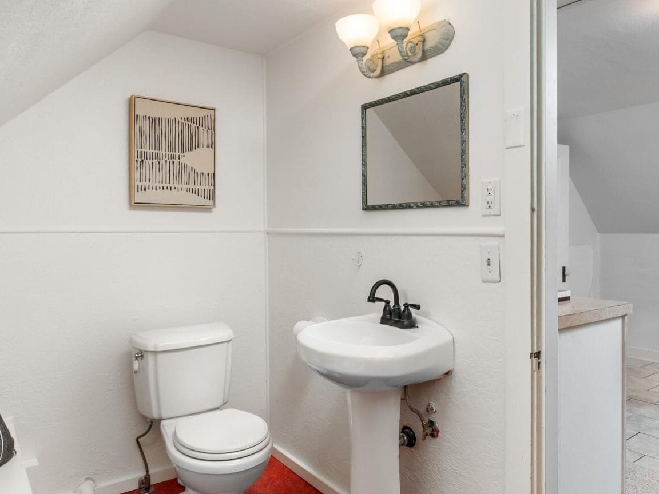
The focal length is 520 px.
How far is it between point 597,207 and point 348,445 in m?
3.64

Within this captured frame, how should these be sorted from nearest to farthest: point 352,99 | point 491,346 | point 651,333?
point 491,346
point 352,99
point 651,333

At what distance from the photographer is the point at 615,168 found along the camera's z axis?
4255 millimetres

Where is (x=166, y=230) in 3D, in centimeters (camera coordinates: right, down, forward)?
(-78, -8, 253)

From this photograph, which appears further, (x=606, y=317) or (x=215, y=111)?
(x=215, y=111)

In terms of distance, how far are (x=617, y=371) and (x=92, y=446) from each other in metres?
2.19

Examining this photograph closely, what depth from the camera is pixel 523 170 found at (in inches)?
58.1

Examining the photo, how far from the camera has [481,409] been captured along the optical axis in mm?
1652

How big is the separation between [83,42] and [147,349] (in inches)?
47.0

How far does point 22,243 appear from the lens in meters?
2.21

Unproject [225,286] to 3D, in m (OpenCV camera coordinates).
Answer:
(-0.53, 0.20, 2.71)

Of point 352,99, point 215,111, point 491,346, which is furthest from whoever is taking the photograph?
point 215,111

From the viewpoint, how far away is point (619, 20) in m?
2.26

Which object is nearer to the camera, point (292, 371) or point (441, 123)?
point (441, 123)

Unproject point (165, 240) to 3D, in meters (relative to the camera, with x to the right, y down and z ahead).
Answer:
(-0.78, -0.03, 2.53)

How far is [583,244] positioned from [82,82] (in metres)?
4.32

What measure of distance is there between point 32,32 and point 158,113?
1.37 m

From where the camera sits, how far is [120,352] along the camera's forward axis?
243cm

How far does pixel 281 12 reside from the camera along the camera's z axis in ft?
7.35

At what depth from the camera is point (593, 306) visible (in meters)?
1.78

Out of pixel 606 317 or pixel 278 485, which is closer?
pixel 606 317

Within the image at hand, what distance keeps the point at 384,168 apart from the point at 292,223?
73cm

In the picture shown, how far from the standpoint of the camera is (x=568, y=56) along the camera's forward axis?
2804 mm
